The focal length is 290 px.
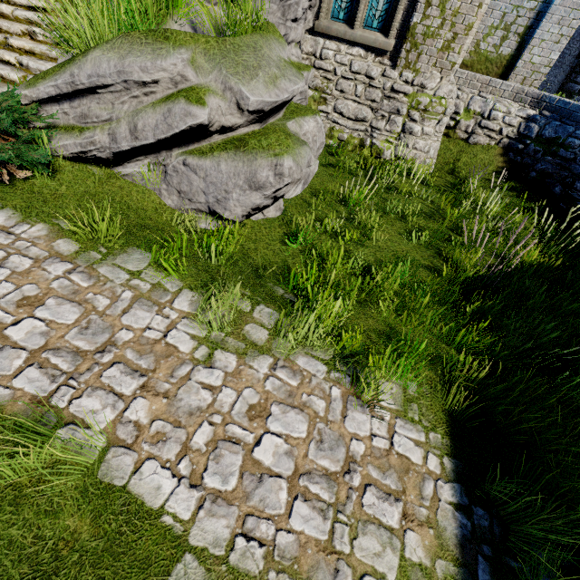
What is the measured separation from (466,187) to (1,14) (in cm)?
1170

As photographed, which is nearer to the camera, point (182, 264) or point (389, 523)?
point (389, 523)

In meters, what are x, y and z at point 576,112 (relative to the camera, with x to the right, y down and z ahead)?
(7.99, -4.94, 8.08)

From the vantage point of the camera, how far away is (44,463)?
232 cm

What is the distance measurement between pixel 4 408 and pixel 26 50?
703 centimetres

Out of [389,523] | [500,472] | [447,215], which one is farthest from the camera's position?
[447,215]

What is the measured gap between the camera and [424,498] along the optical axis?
2.84 m

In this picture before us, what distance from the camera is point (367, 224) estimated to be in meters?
6.02

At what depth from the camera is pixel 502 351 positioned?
4.37 m

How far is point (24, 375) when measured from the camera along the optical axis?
8.87 feet

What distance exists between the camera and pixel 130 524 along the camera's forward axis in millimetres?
2203

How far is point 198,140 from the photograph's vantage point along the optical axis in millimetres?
4711

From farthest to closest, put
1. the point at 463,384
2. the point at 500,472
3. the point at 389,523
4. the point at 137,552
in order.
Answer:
1. the point at 463,384
2. the point at 500,472
3. the point at 389,523
4. the point at 137,552

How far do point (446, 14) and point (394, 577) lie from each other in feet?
36.3

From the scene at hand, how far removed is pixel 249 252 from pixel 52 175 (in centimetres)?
330

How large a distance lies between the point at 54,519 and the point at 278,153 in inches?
186

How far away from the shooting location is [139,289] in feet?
12.0

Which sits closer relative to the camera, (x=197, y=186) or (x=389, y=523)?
(x=389, y=523)

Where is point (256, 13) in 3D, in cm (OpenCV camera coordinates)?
(-54, -439, 460)

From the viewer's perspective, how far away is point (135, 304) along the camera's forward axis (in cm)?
351

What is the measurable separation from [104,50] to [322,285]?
4547mm

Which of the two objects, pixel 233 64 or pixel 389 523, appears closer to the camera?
pixel 389 523

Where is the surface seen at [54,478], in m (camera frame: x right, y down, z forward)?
(-1.84, 1.48, 2.27)
